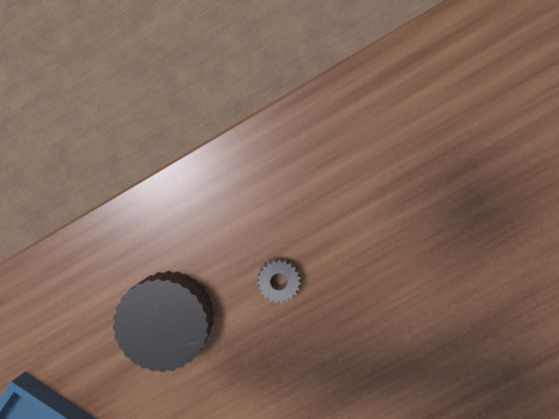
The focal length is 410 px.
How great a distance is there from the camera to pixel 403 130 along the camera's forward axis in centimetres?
23.4

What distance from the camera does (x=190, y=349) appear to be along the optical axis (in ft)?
0.742

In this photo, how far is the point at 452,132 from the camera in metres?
0.234

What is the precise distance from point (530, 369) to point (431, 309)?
7.1cm

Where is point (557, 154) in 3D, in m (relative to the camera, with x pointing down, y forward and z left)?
(-0.032, 0.234, -0.161)

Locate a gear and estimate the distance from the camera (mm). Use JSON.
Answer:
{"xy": [279, 289], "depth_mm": 233}

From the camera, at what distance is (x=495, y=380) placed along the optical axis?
0.808ft

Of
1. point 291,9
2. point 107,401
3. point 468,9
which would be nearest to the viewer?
point 468,9

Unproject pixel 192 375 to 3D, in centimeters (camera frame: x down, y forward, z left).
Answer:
(10.2, 24.9, 5.3)

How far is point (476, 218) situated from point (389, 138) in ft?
0.229

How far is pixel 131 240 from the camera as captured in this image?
0.242 metres

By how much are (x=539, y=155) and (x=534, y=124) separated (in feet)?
0.060

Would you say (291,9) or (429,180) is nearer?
(429,180)

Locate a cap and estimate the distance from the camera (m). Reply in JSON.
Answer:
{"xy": [163, 321], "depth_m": 0.225}

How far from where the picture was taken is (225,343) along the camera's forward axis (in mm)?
247

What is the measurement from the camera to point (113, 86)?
1110 mm

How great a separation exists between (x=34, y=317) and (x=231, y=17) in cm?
102.4

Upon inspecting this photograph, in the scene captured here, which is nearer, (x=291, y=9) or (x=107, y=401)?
(x=107, y=401)

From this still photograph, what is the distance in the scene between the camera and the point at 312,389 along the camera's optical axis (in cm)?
24.8
